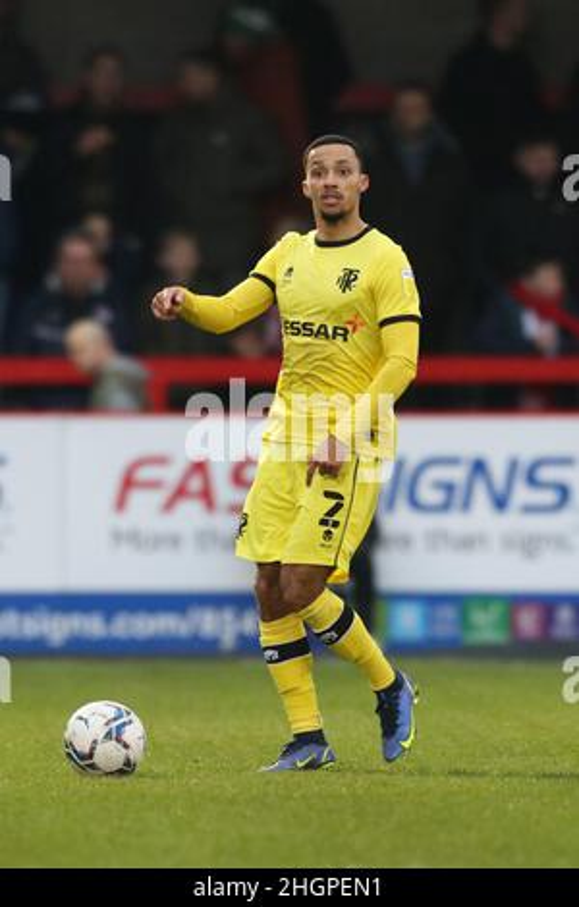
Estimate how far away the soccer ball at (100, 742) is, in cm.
931.2
